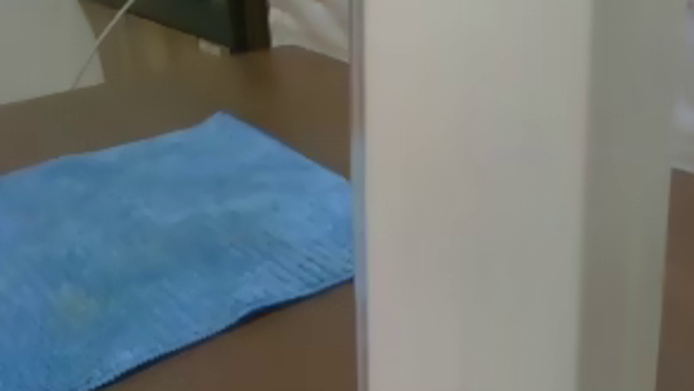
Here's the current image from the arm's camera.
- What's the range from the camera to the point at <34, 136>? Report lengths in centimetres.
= 70.0
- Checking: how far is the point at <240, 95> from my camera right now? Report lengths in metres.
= 0.756
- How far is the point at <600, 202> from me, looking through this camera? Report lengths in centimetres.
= 5.6
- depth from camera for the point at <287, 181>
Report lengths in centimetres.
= 55.8
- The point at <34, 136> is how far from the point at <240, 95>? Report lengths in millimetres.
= 173
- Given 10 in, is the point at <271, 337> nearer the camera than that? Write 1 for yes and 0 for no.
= 0
